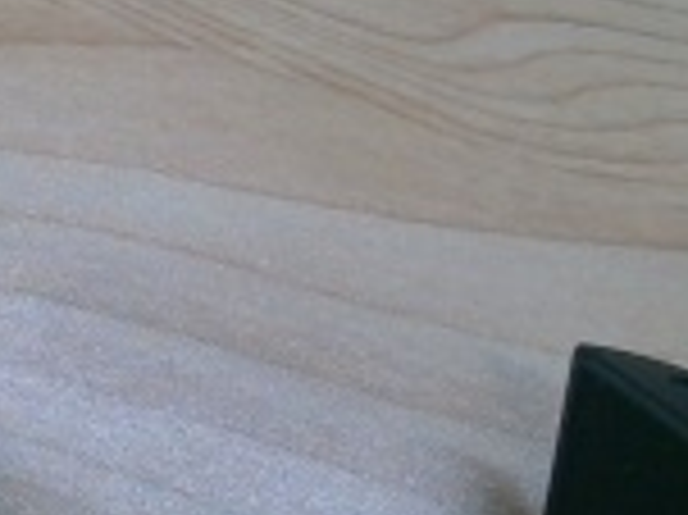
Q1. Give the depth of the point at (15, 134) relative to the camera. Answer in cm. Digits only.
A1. 12.4

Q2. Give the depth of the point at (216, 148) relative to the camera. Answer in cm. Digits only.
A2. 12.9

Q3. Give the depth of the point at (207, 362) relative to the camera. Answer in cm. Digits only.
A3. 11.1

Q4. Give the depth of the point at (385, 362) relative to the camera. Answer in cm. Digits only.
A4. 11.5

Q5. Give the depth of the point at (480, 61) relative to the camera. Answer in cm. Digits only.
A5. 14.5

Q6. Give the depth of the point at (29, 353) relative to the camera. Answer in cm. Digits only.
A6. 10.7

